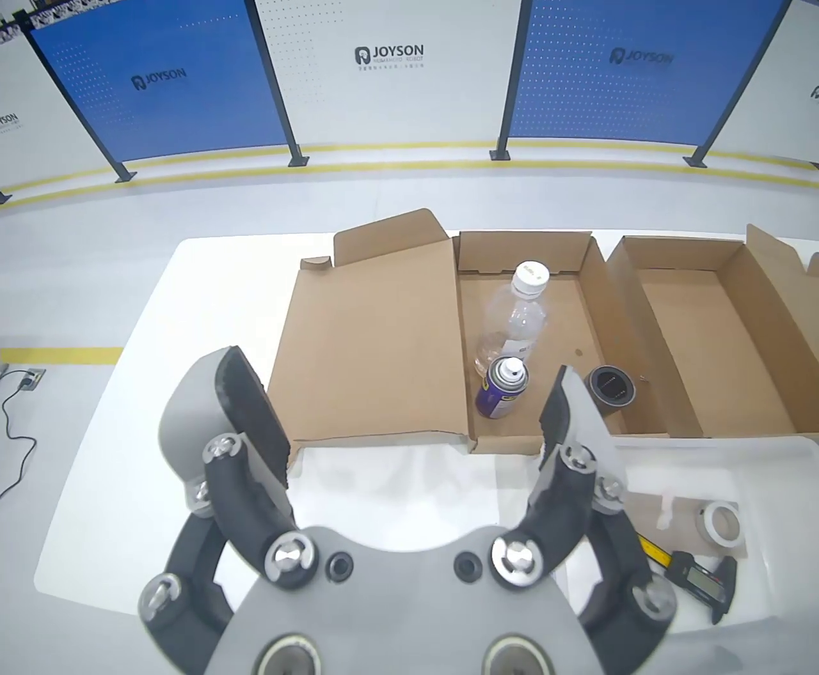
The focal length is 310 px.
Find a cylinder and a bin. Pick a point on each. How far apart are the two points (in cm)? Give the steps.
Cylinder: at (612, 387), depth ≈ 34.9 cm
Bin: at (704, 460), depth ≈ 35.5 cm
Offset across the image ≈ 16.3 cm
Depth offset = 35.5 - 34.9 = 0.6 cm
Straight-line distance = √(offset across the image² + depth offset²) = √(16.3² + 0.6²) = 16.3 cm
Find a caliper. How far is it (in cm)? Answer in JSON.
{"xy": [694, 569], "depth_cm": 28.7}
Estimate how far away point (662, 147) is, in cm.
209.7
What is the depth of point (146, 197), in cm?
212.9
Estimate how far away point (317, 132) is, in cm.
213.5
